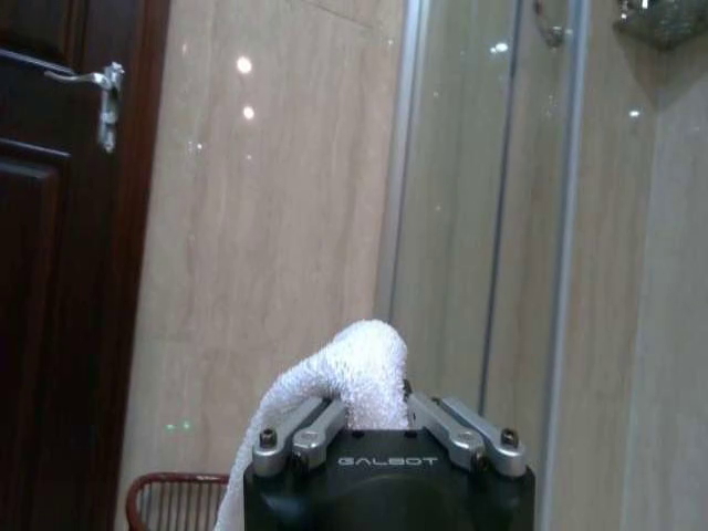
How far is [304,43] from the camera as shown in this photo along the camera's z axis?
2.630ft

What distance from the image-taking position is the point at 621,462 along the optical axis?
1.043 m

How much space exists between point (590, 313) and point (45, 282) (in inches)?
53.22

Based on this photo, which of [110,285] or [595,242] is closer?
[110,285]

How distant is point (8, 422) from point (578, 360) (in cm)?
137.2

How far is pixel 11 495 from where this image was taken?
29.31 inches

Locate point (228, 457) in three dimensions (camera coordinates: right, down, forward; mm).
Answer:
(-278, 295, 753)

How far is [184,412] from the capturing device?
0.734m

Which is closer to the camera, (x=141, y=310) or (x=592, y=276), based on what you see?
(x=141, y=310)

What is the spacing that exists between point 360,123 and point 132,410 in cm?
66.4

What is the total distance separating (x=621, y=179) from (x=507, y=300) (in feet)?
2.765

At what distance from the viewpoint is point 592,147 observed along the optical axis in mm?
1015

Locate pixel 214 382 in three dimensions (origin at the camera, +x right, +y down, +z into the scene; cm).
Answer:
(-30.7, 17.5, 75.0)

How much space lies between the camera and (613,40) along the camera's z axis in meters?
1.047

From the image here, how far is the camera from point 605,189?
1028 mm

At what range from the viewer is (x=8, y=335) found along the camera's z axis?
740 millimetres
